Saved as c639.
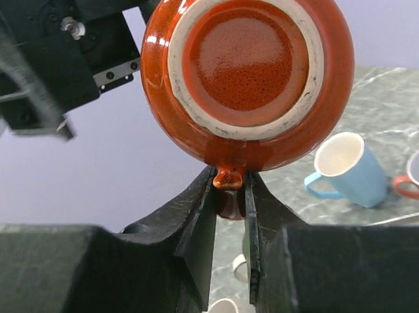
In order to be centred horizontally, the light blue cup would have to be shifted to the left.
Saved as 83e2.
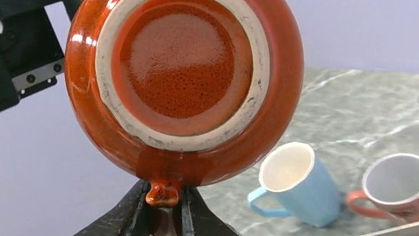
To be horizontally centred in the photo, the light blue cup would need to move left.
